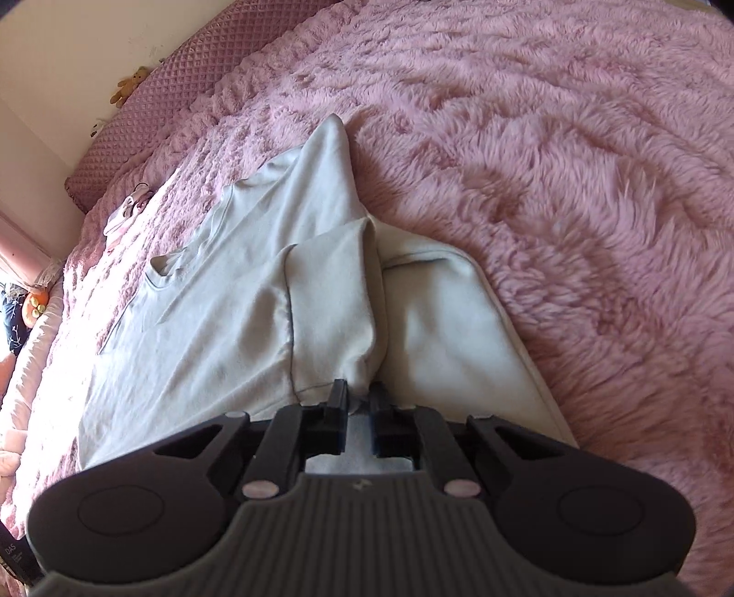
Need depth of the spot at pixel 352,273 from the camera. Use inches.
It's roughly 6.5 inches from the lens.
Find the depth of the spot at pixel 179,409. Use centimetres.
Approximately 19.7 centimetres.
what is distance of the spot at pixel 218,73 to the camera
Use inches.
55.0 inches.
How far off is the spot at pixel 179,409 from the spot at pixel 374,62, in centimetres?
The distance is about 53.7 centimetres.
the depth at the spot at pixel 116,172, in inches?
Around 61.4 inches.
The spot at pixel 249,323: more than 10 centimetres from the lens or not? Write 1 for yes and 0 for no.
1
